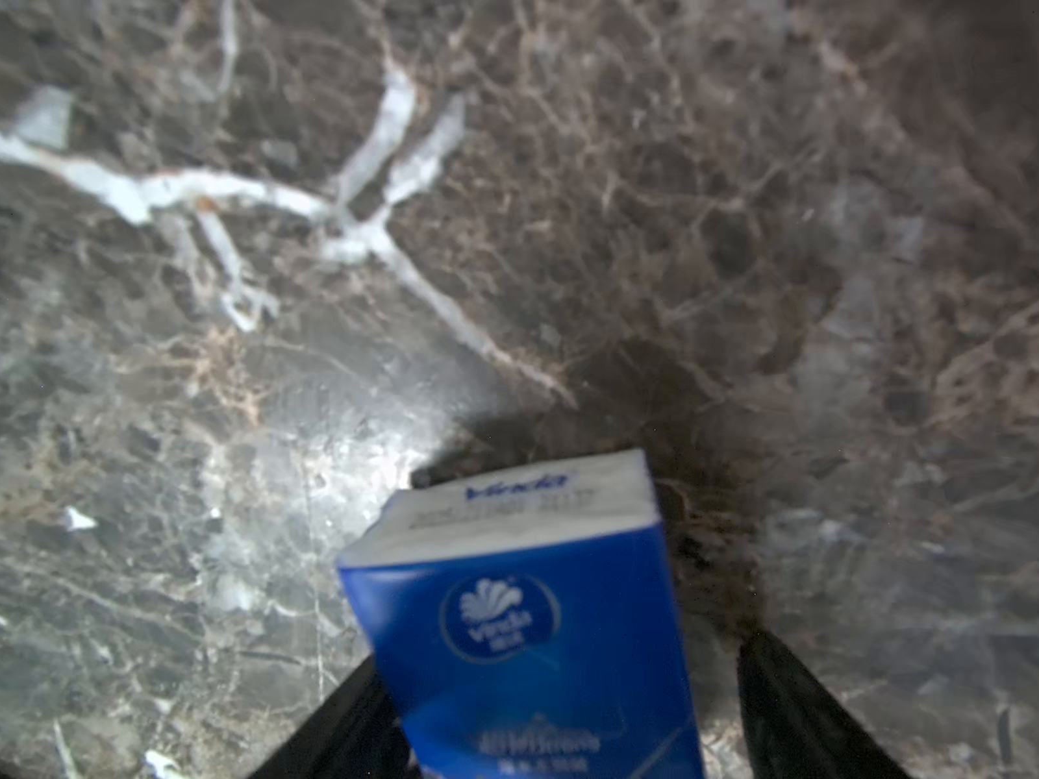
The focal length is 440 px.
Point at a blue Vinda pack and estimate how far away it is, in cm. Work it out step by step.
Position in the image: (529, 628)
Edge pixels: (377, 662), (677, 611)
Apparent size = sqrt((677 - 377)^2 + (662 - 611)^2) = 304 px
Real size: about 4.9 cm
Depth = focal length * real size / apparent size = 440 * 4.9 / 304 = 7.1 cm
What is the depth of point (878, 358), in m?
0.075
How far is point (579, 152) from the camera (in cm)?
7.0
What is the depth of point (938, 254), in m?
0.069
